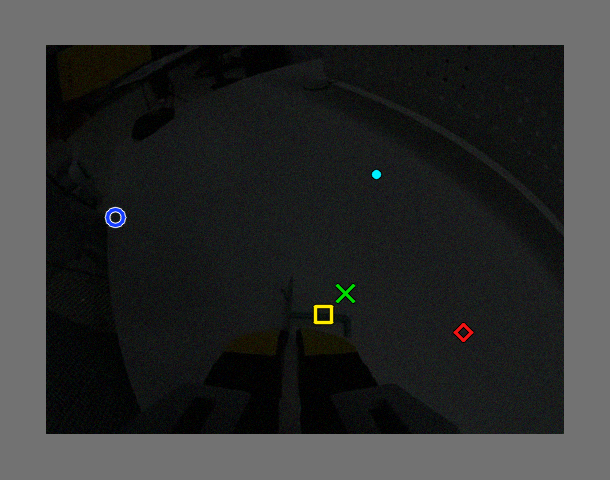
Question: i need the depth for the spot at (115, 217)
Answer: roughly 8.6 inches

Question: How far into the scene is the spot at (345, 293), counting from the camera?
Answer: roughly 6.0 inches

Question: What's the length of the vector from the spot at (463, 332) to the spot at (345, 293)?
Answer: roughly 3.6 inches

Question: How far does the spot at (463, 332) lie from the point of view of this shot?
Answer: roughly 4.9 inches

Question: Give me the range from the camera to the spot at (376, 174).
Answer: roughly 8.4 inches

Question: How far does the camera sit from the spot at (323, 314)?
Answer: roughly 5.7 inches

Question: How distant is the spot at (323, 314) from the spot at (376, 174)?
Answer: roughly 5.6 inches

